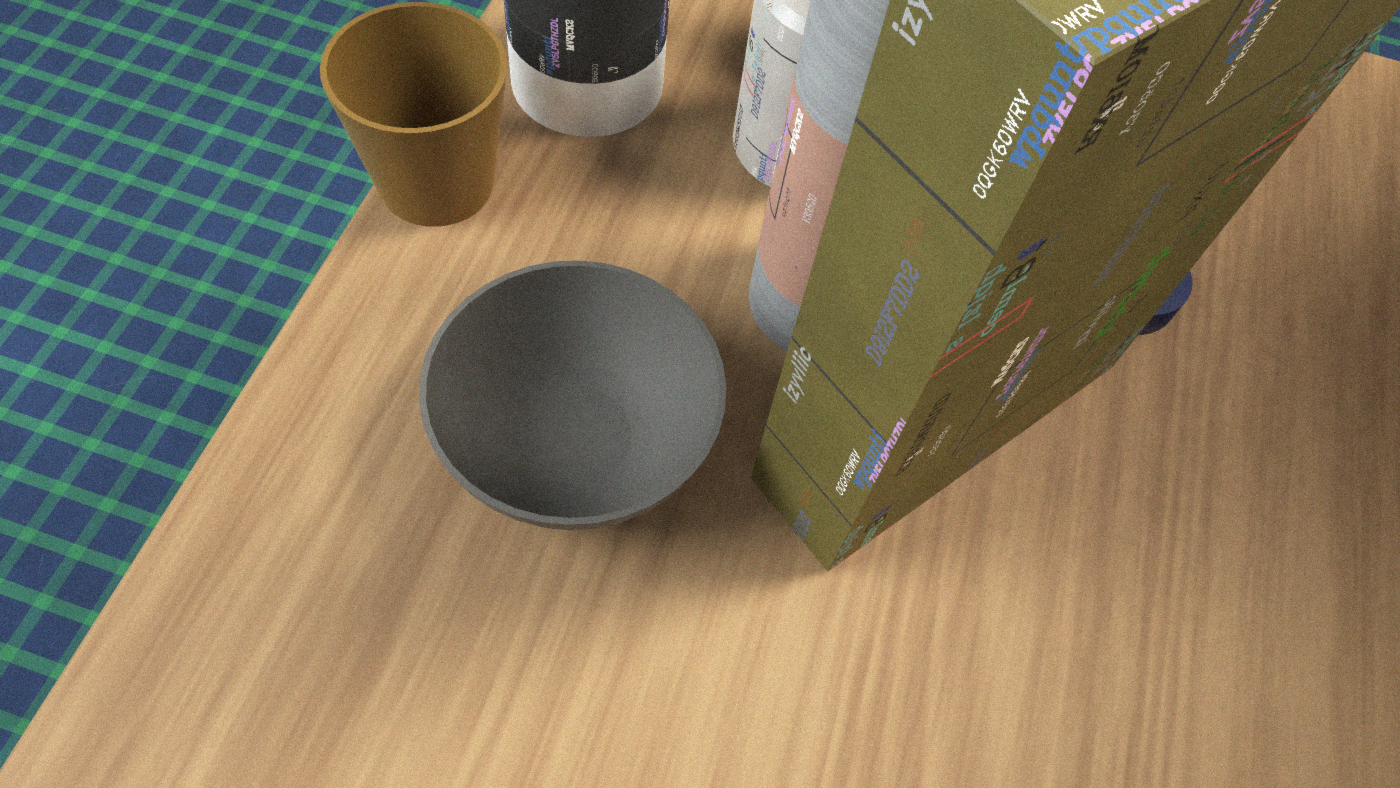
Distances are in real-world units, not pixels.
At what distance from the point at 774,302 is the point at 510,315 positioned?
0.127 m

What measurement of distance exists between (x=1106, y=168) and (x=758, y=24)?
0.273 m

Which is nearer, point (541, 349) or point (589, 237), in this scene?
point (541, 349)

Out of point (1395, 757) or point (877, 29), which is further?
point (1395, 757)

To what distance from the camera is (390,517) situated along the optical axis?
1.588ft

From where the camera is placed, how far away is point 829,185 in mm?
439

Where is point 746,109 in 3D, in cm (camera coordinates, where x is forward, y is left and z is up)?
(56.9, -2.4, 15.0)

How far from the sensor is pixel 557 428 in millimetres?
509

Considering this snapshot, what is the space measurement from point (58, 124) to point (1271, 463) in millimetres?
1468

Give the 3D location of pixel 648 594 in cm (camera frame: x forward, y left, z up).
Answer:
(47.6, 2.3, -8.8)

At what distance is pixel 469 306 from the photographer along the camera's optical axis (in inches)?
19.10

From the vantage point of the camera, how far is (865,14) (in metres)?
0.377

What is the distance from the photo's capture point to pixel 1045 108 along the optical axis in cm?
24.5

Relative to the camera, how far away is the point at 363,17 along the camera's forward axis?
0.522 m

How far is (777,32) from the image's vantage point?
0.510 metres

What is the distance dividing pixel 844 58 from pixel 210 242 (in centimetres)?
115.3

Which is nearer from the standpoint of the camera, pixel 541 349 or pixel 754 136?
pixel 541 349

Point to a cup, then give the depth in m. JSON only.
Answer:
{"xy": [419, 89], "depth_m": 0.565}
